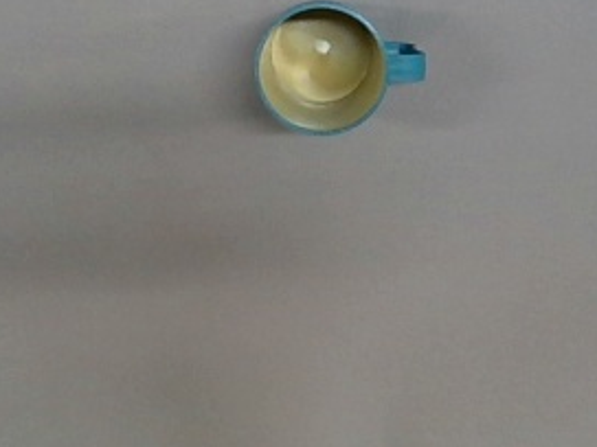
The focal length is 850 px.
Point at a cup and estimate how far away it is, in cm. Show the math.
Location: (323, 66)
Edge pixels: (293, 7), (369, 114)
Size in pixels = √((369 - 293)² + (114 - 7)²) = 131 px
Physical size ≈ 9.3 cm
Depth = focal length × physical size / size in pixels = 850 × 9.3 / 131 = 60.3 cm
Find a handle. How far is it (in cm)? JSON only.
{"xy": [402, 55], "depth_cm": 57.7}
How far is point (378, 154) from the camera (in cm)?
63.0
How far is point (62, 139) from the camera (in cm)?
63.1
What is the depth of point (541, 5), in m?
0.60
